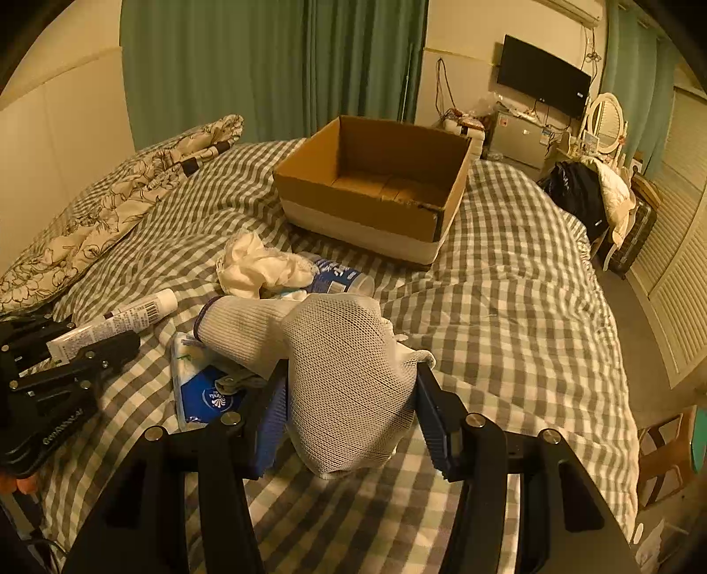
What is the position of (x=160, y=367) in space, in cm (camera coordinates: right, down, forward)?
(-14.9, 5.5, 16.5)

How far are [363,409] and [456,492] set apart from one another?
74 millimetres

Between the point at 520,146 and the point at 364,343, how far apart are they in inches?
74.67

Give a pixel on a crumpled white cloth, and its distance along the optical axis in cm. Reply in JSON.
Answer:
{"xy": [261, 267], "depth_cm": 22.7}

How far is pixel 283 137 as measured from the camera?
1.77 m

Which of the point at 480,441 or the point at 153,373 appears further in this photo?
the point at 153,373

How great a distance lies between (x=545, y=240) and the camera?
0.29 metres

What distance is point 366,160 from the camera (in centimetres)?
43.3

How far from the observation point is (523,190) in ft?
1.10

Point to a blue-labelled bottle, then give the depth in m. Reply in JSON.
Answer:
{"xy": [340, 277], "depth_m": 0.267}

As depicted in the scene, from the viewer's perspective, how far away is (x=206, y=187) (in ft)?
1.32

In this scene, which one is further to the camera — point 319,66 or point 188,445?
point 319,66

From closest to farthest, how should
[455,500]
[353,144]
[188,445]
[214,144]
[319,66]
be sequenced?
[188,445] → [455,500] → [353,144] → [214,144] → [319,66]

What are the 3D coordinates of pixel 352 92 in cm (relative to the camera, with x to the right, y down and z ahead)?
(-0.8, -161.5, 172.0)

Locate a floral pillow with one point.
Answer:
[123, 194]

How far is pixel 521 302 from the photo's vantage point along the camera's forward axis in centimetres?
22.8

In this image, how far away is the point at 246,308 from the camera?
4.98 inches

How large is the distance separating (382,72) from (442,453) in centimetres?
233.5

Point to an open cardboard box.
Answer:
(376, 194)

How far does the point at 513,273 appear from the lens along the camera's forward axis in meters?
0.28

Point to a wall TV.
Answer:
(543, 79)

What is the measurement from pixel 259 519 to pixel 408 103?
230.4cm

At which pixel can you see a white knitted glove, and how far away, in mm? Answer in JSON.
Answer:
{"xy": [345, 375], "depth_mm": 98}
